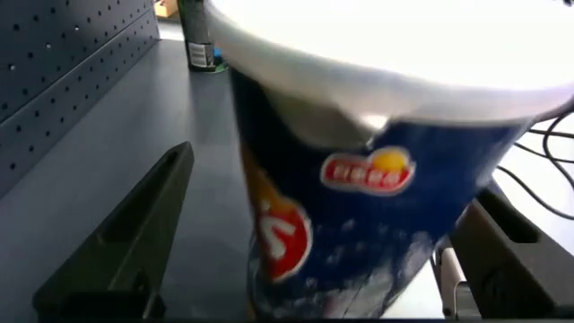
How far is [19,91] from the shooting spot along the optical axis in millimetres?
284

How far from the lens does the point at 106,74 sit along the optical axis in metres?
0.412

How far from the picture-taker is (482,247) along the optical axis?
0.293 ft

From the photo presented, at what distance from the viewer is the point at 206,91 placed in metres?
0.426

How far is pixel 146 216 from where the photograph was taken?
0.083 metres

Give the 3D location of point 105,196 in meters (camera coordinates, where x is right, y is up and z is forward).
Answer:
(-0.171, -0.026, 0.275)

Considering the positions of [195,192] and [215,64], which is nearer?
[195,192]

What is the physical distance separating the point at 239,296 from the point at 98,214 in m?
0.150

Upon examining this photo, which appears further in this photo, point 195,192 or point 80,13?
point 80,13

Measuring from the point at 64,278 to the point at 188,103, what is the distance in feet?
1.196

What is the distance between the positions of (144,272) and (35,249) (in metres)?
0.222

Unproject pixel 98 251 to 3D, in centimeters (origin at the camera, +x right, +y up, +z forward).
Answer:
(-4.7, -2.1, 7.2)

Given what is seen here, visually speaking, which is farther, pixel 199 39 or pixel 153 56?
pixel 153 56

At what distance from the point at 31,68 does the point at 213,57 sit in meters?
0.217

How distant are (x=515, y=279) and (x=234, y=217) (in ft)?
0.710

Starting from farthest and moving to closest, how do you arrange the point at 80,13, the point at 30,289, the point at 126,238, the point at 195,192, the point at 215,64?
1. the point at 215,64
2. the point at 80,13
3. the point at 195,192
4. the point at 30,289
5. the point at 126,238

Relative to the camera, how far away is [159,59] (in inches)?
19.60

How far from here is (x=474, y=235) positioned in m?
0.092

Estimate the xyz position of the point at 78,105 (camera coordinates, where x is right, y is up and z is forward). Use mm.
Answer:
(-260, 78, 361)

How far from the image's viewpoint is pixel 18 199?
26.6 cm

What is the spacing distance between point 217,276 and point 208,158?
5.42 inches

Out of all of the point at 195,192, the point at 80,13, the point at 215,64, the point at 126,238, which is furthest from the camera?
the point at 215,64

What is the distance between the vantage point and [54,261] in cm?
22.4
